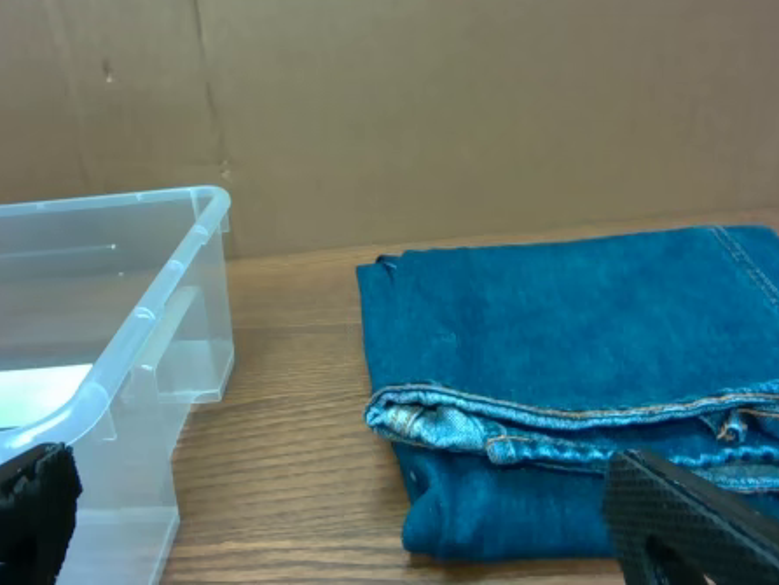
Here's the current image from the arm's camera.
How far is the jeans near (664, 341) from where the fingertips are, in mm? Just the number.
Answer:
308
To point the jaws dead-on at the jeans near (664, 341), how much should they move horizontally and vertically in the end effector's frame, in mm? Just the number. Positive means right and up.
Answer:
[192, -107]
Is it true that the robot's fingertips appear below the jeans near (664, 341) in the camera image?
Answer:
yes
